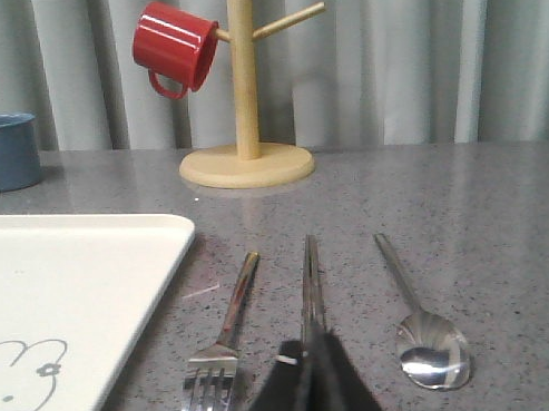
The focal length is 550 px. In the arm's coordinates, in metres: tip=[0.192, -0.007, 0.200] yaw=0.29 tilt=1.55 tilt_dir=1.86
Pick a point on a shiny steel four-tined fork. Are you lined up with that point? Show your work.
Shiny steel four-tined fork: at (223, 350)
Where the gripper would land if lowered vertically: below the picture
Error right in the picture ≈ -0.049 m
Error up in the picture ≈ 0.133 m
Picture right, in the arm's axes = (cos(yaw), sin(yaw)) = (cos(0.29), sin(0.29)) = (0.958, 0.286)
Picture up, in the arm's axes = (-sin(yaw), cos(yaw)) = (-0.286, 0.958)
Move = error right × picture right + error up × picture up = -0.049 × (0.958, 0.286) + 0.133 × (-0.286, 0.958) = (-0.085, 0.113) m
New position = tip + move = (0.192, -0.007) + (-0.085, 0.113) = (0.107, 0.106) m
Length of the move = √((-0.085)² + 0.113²) = 0.141 m
Lined up (within 0.02 m)? 0.141 ≥ 0.02, so no
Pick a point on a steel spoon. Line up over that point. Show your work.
Steel spoon: at (424, 332)
Where the gripper would land if lowered vertically: below the picture
Error right in the picture ≈ 0.054 m
Error up in the picture ≈ 0.155 m
Picture right, in the arm's axes = (cos(yaw), sin(yaw)) = (cos(0.29), sin(0.29)) = (0.958, 0.286)
Picture up, in the arm's axes = (-sin(yaw), cos(yaw)) = (-0.286, 0.958)
Move = error right × picture right + error up × picture up = 0.054 × (0.958, 0.286) + 0.155 × (-0.286, 0.958) = (0.007, 0.164) m
New position = tip + move = (0.192, -0.007) + (0.007, 0.164) = (0.199, 0.157) m
Length of the move = √(0.007² + 0.164²) = 0.164 m
Lined up already (within 0.02 m)? 0.164 ≥ 0.02, so no
